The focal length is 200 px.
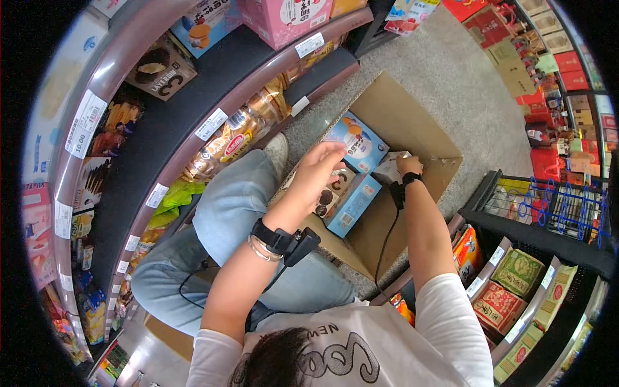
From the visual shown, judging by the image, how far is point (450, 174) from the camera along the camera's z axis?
440 millimetres

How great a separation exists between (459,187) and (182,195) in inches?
50.64

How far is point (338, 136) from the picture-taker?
28.32 inches

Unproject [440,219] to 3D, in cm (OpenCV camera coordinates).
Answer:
(21.8, 4.8, 32.4)

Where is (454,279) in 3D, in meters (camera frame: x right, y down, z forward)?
(0.189, 0.125, 0.222)

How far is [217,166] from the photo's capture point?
0.519 meters

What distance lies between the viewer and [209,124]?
36.3 cm

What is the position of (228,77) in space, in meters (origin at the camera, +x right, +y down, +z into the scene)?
(-0.203, -0.250, 0.339)

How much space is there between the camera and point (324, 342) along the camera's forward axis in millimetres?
227

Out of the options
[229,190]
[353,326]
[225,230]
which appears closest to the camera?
[353,326]

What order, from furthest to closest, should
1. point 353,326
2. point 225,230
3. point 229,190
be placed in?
1. point 229,190
2. point 225,230
3. point 353,326

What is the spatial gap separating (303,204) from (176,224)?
0.666 m

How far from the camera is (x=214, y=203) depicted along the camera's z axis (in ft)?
0.960

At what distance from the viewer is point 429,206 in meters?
0.350

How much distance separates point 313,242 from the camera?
310 mm

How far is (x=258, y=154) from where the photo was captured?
621 millimetres

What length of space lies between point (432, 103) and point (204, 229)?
1.088 m

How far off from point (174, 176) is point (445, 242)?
0.595 meters

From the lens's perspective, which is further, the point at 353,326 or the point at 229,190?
the point at 229,190

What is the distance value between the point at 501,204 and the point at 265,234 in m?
1.088

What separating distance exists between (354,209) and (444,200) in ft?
1.982

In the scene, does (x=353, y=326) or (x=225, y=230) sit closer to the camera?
(x=353, y=326)
